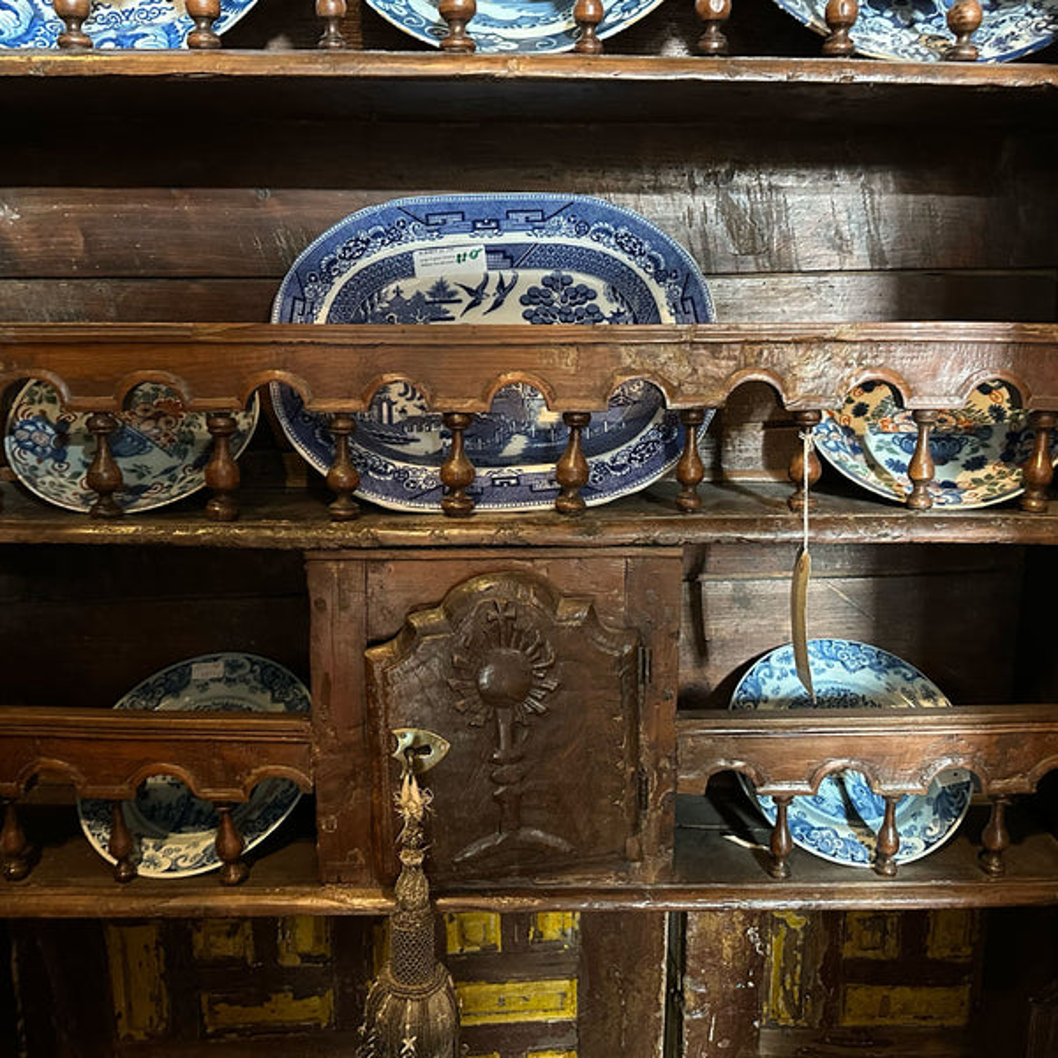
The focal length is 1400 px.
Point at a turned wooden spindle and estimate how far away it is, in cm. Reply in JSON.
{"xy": [223, 468], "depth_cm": 116.3}
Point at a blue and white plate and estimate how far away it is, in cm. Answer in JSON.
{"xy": [494, 290], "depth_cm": 129.4}
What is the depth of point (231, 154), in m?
1.327
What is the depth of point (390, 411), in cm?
126.2
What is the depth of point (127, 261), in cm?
133.2
